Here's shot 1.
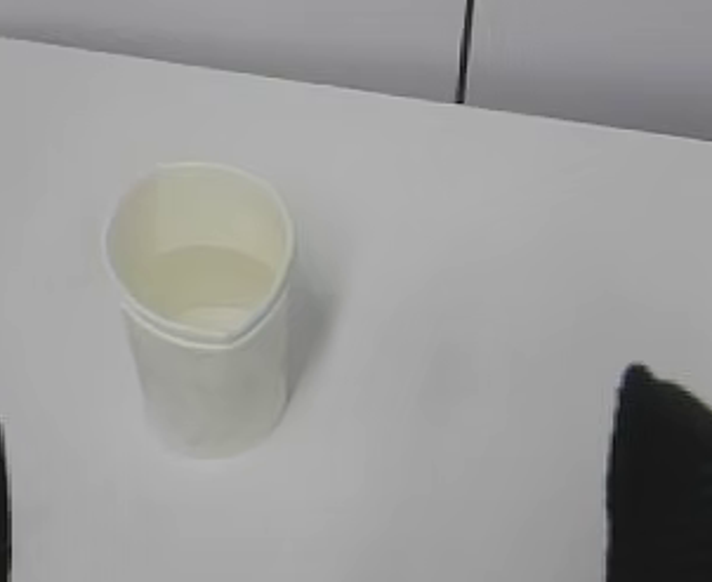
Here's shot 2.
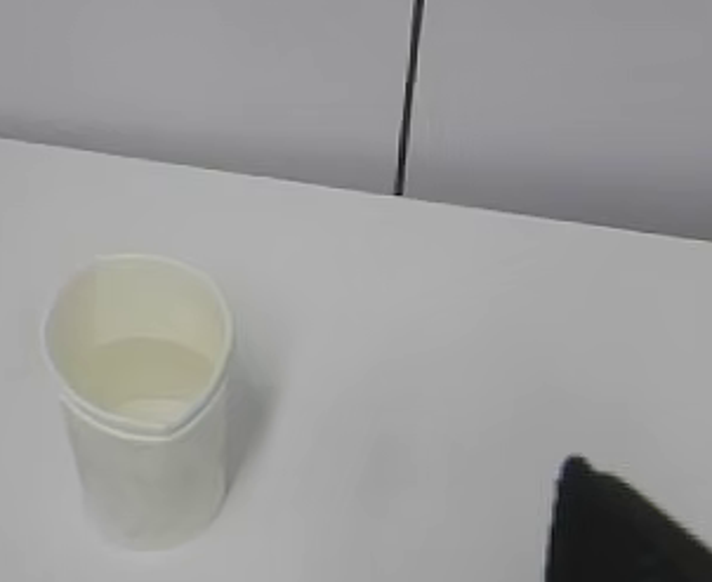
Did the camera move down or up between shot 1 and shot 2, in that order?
up
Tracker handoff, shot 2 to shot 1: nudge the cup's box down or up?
up
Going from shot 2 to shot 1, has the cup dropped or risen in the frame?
risen
